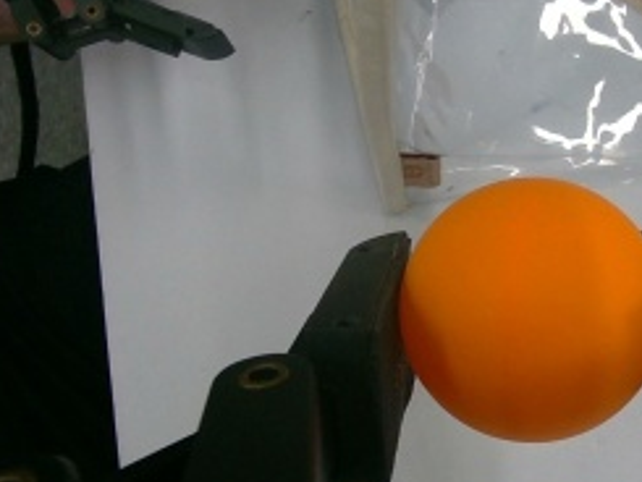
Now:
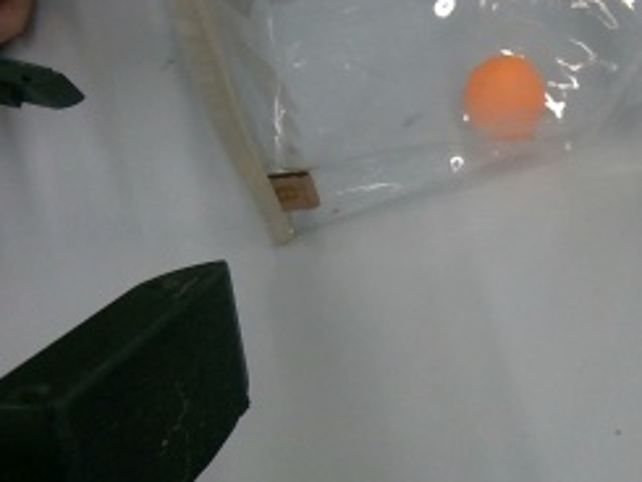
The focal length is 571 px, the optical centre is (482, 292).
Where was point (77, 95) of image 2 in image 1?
[228, 49]
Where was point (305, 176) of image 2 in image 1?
[434, 160]
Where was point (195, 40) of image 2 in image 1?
[373, 32]
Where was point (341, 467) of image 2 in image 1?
[423, 439]
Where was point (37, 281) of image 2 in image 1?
[164, 215]
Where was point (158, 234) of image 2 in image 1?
[278, 187]
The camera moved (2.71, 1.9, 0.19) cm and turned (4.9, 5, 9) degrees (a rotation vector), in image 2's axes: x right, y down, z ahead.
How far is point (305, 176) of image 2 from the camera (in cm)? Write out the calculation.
Same point in image 1: (434, 160)
Lens distortion: small
With the camera's turn undone = (434, 160) rotated by (-4.9, -5, -9) degrees = (368, 222)
Shift in x = 368 - 305 = 63 px
Pixels from centre = 368 - 482 = -114 px
Depth = (focal length * move right - pixels from centre * move ahead) / shift = (571 * 2.71 - (-114) * 0.19) / 63 = (1547.41 - (-21.66)) / 63 = 1569.07 / 63 = 24.9 cm
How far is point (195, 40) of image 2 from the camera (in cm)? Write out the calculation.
Same point in image 1: (373, 32)
Lens distortion: small
With the camera's turn undone = (373, 32) rotated by (-4.9, -5, -9) degrees = (290, 107)
Shift in x = 290 - 195 = 95 px
Pixels from centre = 290 - 482 = -192 px
Depth = (focal length * move right - pixels from centre * move ahead) / shift = (571 * 2.71 - (-192) * 0.19) / 95 = (1547.41 - (-36.48)) / 95 = 1583.89 / 95 = 16.7 cm
